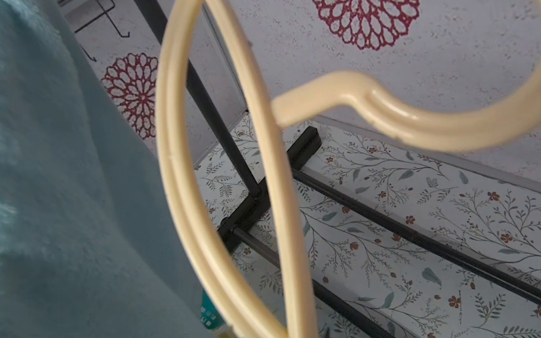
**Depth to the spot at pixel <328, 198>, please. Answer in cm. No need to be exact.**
About 59 centimeters

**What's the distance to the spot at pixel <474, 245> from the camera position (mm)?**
About 435 millimeters

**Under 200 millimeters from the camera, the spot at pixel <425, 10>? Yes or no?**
No

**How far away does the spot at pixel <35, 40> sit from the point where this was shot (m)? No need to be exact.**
About 0.16 meters

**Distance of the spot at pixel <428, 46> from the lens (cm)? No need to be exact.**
About 47 centimeters

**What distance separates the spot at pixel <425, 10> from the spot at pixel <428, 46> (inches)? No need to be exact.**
About 2 inches

